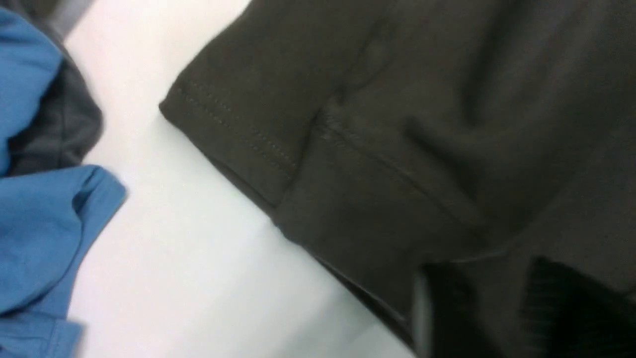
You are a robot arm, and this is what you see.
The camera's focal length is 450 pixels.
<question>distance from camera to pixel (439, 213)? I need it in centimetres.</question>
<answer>21 cm</answer>
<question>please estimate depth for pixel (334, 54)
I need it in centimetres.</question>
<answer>20 cm</answer>
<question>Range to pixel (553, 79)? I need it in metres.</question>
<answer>0.19 m</answer>
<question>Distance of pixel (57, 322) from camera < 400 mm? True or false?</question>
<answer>True</answer>
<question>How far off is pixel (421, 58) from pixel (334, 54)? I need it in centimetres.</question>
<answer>4 cm</answer>
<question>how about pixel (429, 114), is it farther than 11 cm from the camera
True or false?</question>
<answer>True</answer>
